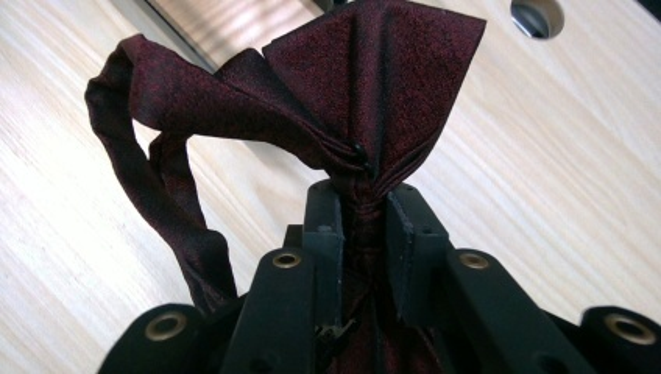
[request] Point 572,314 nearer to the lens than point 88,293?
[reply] no
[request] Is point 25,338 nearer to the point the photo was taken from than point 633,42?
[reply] yes
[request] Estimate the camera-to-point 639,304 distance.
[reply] 9.9 inches
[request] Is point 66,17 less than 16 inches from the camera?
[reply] yes
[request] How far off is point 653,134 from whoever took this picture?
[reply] 11.1 inches
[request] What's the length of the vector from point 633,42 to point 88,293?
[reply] 18.5 inches
